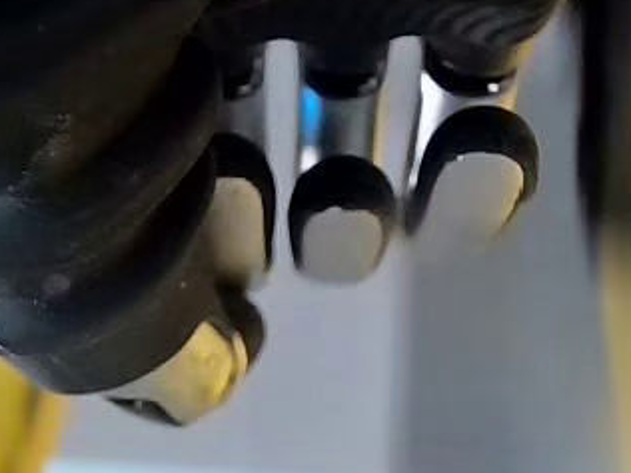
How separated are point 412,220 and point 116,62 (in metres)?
0.089

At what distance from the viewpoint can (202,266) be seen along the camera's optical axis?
10.4cm

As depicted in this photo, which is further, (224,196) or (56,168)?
(224,196)

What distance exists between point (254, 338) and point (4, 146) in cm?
8.6

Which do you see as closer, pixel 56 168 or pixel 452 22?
pixel 56 168

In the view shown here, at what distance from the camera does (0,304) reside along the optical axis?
0.265ft

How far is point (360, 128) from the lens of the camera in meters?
0.133

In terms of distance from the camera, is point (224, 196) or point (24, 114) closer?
point (24, 114)

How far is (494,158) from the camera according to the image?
5.06 inches

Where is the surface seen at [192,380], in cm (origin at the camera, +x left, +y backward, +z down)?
(2.5, -11.8, 2.9)

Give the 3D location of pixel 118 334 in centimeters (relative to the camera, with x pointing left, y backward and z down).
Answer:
(3.1, -9.1, 1.5)

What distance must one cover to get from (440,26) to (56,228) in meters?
0.069

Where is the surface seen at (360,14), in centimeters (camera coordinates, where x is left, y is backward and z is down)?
(-0.7, -9.8, -3.4)

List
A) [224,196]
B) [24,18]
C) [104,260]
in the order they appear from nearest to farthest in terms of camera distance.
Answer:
[24,18] < [104,260] < [224,196]

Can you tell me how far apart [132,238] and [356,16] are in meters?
0.050

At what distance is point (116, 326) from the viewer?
0.087 metres

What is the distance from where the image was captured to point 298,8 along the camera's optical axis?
3.73 inches

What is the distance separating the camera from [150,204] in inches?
3.07

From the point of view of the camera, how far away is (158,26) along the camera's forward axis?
0.062 metres

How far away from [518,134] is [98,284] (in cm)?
9.3

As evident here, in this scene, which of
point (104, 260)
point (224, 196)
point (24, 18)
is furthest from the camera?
point (224, 196)

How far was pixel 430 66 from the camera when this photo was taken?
125 mm
